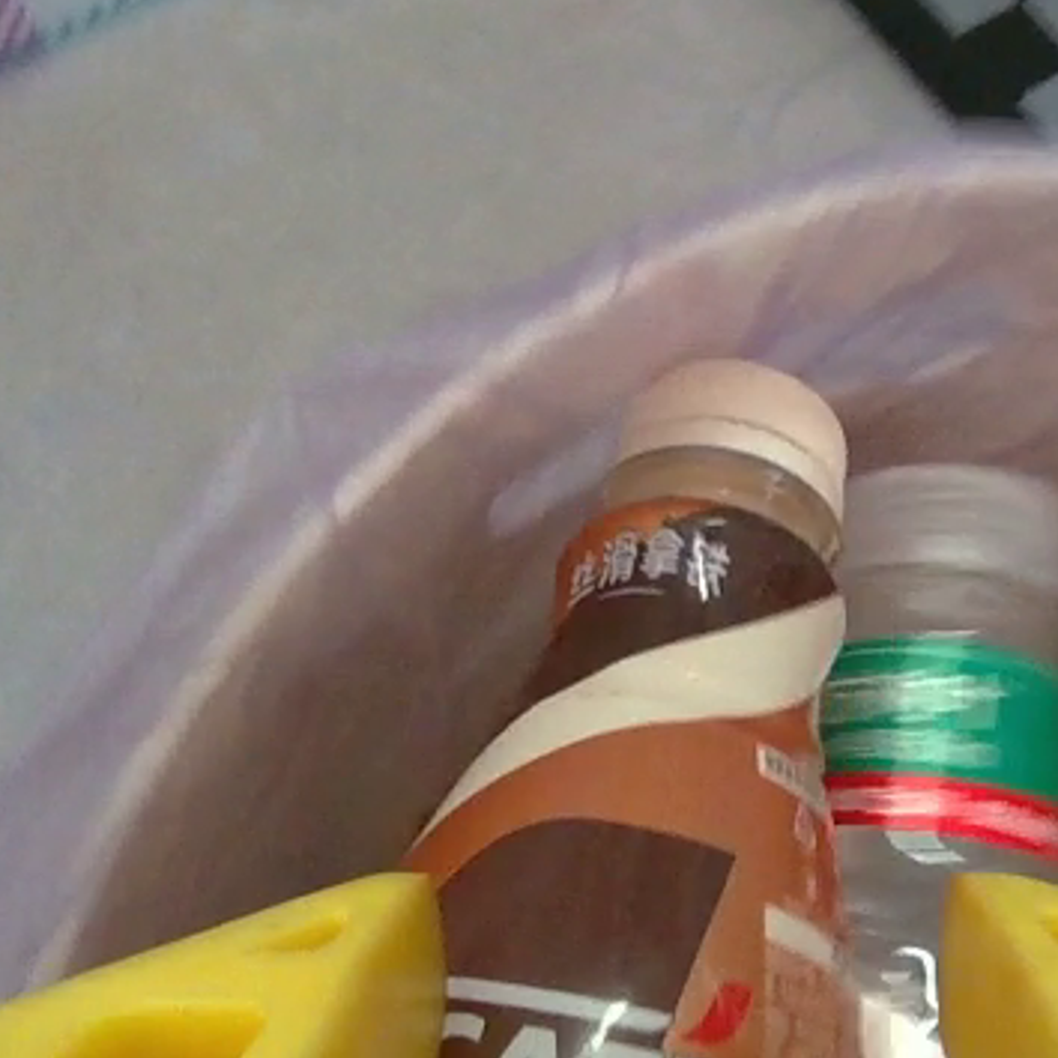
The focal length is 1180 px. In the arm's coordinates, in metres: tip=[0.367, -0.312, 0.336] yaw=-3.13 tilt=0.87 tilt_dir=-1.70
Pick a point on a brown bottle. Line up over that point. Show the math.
Brown bottle: pixel (626, 763)
Spot straight below the gripper: (687, 939)
Offset right in the picture ≈ -0.005 m
Offset up in the picture ≈ 0.015 m
Picture right, in the arm's axes = (cos(yaw), sin(yaw)) = (cos(-3.13), sin(-3.13)) = (-1.000, -0.012)
Picture up, in the arm's axes = (-sin(yaw), cos(yaw)) = (0.012, -1.000)
Move = offset right × picture right + offset up × picture up = -0.005 × (-1.000, -0.012) + 0.015 × (0.012, -1.000) = (0.005, -0.015) m
Goal = tip + move = (0.367, -0.312) + (0.005, -0.015) = (0.372, -0.327) m
Distance to move = √(0.005² + (-0.015)²) = 0.016 m
Lined up to begin with (within 0.02 m)? 0.016 < 0.02, so yes
